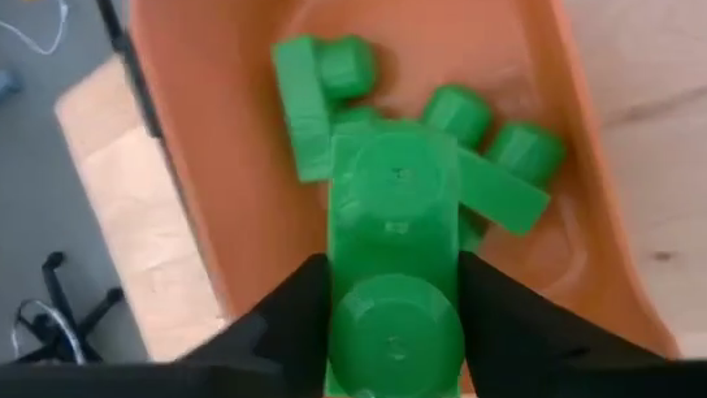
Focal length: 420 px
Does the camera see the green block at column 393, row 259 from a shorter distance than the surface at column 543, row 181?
yes

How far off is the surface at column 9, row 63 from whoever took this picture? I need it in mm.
1486 mm

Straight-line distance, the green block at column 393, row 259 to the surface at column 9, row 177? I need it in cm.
201.9 cm

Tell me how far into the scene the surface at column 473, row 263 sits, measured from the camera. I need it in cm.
9.2 cm

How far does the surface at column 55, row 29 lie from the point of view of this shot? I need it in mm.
1362 mm

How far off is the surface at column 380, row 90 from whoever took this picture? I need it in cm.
20.5 cm

